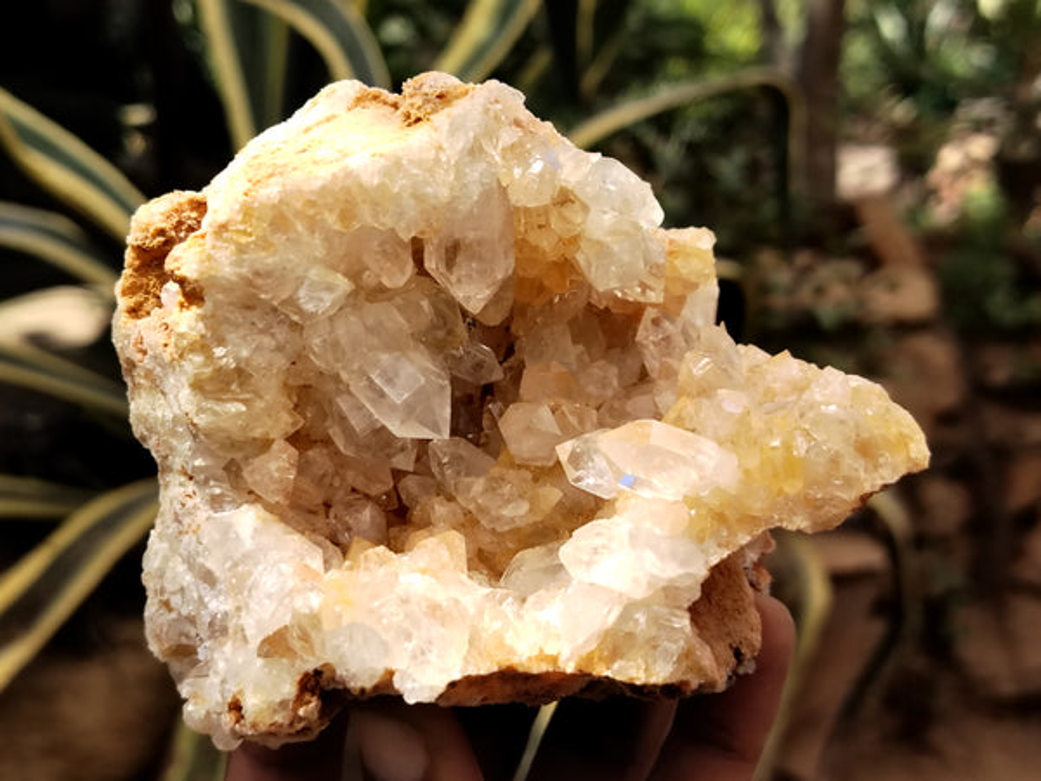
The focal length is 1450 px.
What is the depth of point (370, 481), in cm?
23.3
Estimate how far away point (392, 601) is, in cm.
20.7
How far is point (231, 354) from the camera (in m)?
0.218
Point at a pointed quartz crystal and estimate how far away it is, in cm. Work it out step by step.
Position in the image: (648, 462)
Edges: (557, 455), (736, 465)
Size in the image = √((736 − 557)² + (465 − 455)²) = 179 px
Physical size ≈ 2.7 cm
Distance = focal length × physical size ÷ size in the image = 1450 × 2.7 ÷ 179 = 21.9 cm
